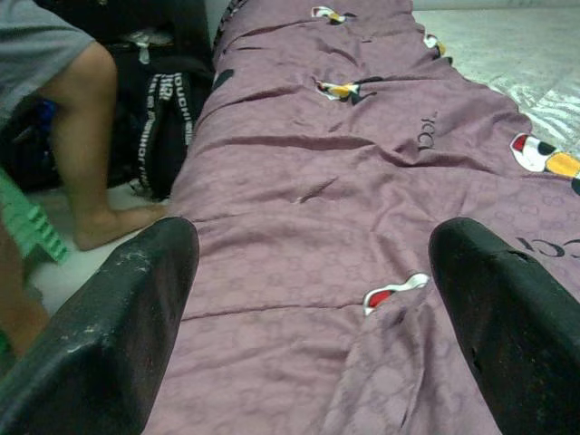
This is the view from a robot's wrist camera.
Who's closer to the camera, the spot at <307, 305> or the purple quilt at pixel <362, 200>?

The spot at <307, 305>.

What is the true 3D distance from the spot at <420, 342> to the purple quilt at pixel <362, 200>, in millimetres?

197mm.

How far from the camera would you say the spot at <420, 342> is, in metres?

0.196m.

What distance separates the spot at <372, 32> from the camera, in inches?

33.6in.

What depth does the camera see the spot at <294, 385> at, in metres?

0.226m.

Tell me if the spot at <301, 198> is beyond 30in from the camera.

No.

